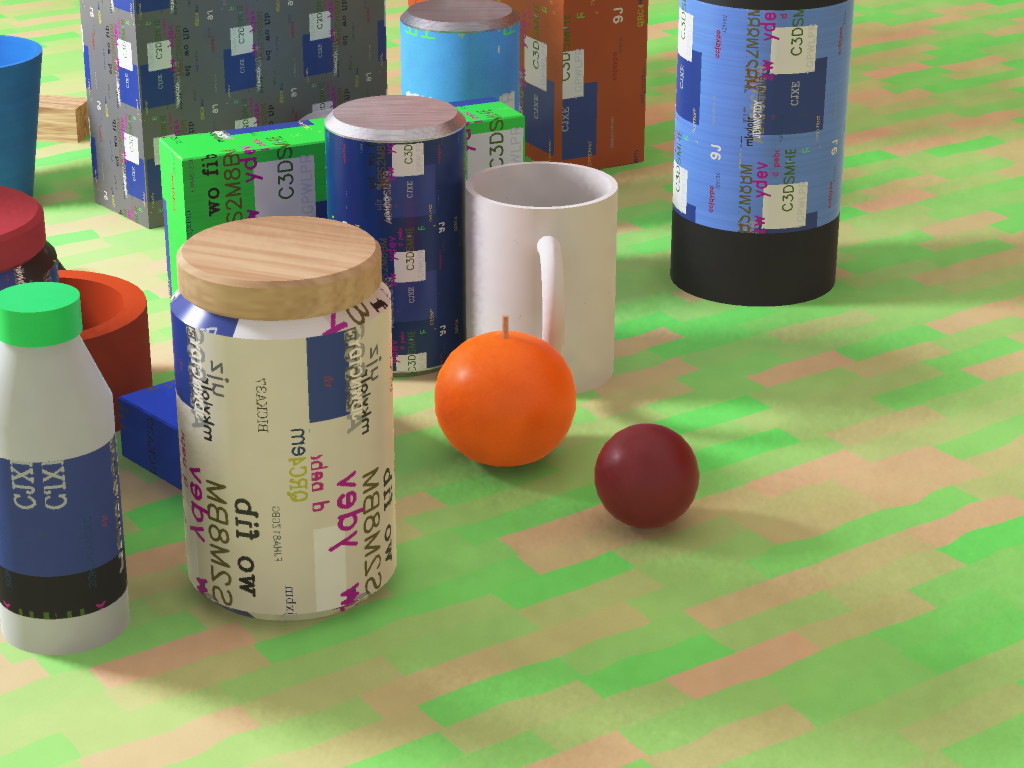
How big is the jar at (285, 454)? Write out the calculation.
True size ≈ 15.2 cm
Edges: (277, 216), (291, 620)
Size in the image = √((291 - 277)² + (620 - 216)²) = 404 px
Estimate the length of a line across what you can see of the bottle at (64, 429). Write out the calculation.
True size ≈ 13.6 cm
Edges: (64, 654), (65, 284)
Size in the image = √((65 - 64)² + (654 - 284)²) = 370 px
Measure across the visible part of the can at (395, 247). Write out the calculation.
True size ≈ 13.3 cm
Edges: (395, 95), (395, 376)
Size in the image = 376 - 95 = 281 px
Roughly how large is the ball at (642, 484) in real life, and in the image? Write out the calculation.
True size ≈ 4.2 cm
Edges: (623, 522), (670, 429)
Size in the image = √((670 - 623)² + (522 - 429)²) = 104 px
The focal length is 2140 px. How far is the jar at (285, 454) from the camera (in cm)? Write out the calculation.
Depth = focal length · true size / size in the image = 2140 · 15.2 / 404 = 80.5 cm
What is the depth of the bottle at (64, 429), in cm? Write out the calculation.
Depth = focal length · true size / size in the image = 2140 · 13.6 / 370 = 78.7 cm
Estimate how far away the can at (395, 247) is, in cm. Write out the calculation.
Depth = focal length · true size / size in the image = 2140 · 13.3 / 281 = 101.3 cm
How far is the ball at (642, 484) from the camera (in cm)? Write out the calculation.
Depth = focal length · true size / size in the image = 2140 · 4.2 / 104 = 86.4 cm
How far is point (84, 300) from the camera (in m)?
1.01
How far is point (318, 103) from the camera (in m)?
1.26
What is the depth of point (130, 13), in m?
1.17
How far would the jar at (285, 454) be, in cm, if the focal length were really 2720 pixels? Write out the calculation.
Depth = focal length · true size / size in the image = 2720 · 15.2 / 404 = 102.3 cm
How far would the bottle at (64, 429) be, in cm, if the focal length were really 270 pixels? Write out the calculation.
Depth = focal length · true size / size in the image = 270 · 13.6 / 370 = 9.9 cm
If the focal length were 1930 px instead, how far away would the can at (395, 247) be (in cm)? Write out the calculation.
Depth = focal length · true size / size in the image = 1930 · 13.3 / 281 = 91.3 cm
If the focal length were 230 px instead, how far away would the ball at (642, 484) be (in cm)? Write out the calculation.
Depth = focal length · true size / size in the image = 230 · 4.2 / 104 = 9.3 cm
